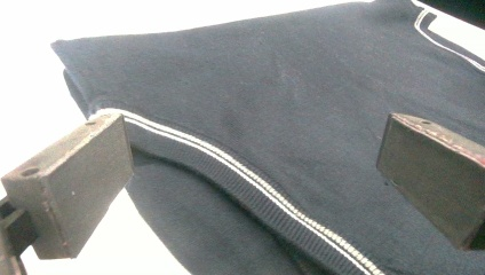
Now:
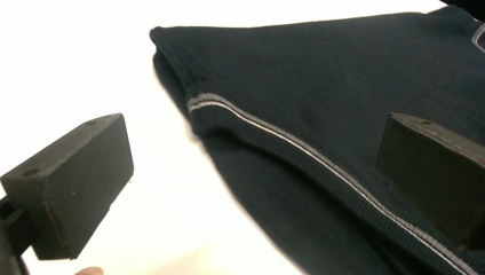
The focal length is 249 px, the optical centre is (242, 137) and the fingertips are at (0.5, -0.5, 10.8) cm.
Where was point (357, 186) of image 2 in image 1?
[270, 191]
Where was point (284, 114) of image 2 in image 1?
[203, 120]
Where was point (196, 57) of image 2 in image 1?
[98, 69]
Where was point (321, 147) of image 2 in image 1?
[238, 152]
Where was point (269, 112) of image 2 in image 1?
[186, 120]
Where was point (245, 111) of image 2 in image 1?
[155, 122]
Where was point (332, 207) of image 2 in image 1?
[242, 217]
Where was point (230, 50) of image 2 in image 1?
[145, 58]
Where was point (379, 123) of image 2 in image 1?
[309, 119]
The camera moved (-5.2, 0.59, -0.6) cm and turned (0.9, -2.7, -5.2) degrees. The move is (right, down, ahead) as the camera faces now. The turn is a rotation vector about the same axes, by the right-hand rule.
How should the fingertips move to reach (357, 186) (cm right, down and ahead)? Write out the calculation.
Same point in image 1: (270, 191)
Lens distortion: small
Without the rotation = (270, 191) rotated by (-0.9, 2.7, 5.2) degrees = (277, 198)
Disparity in x = 277 - 357 = -80 px
Pixels from centre = 277 - 242 = 35 px
Depth = (focal length * move right - pixels from centre * move ahead) / disparity = (249 * (-5.2) - 35 * (-0.6)) / (-80) = (-1294.8 - (-21)) / (-80) = -1273.8 / (-80) = 15.9 cm
Right of the camera = (x - centre x) * depth / focal length = (357 - 242) * 15.9 / 249 = 7.3 cm
Down from the camera = (y - centre y) * depth / focal length = (186 - 137) * 15.9 / 249 = 3.1 cm
Offset = (right, down, depth) - fingertips = (7.3, 3.1, 15.9) - (0.5, -0.5, 10.8) = (6.8, 3.6, 5.1) cm
Between the fingers? no
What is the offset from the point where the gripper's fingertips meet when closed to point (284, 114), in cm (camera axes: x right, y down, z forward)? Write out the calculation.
Same point in image 1: (203, 120)
Lens distortion: small
Without the rotation = (203, 120) rotated by (-0.9, 2.7, 5.2) degrees = (216, 121)
Disparity in x = 216 - 284 = -68 px
Pixels from centre = 216 - 242 = -26 px
Depth = (focal length * move right - pixels from centre * move ahead) / disparity = (249 * (-5.2) - (-26) * (-0.6)) / (-68) = (-1294.8 - 15.6) / (-68) = -1310.4 / (-68) = 19.3 cm
Right of the camera = (x - centre x) * depth / focal length = (284 - 242) * 19.3 / 249 = 3.3 cm
Down from the camera = (y - centre y) * depth / focal length = (114 - 137) * 19.3 / 249 = -1.8 cm
Offset = (right, down, depth) - fingertips = (3.3, -1.8, 19.3) - (0.5, -0.5, 10.8) = (2.8, -1.3, 8.5) cm
Between the fingers? no
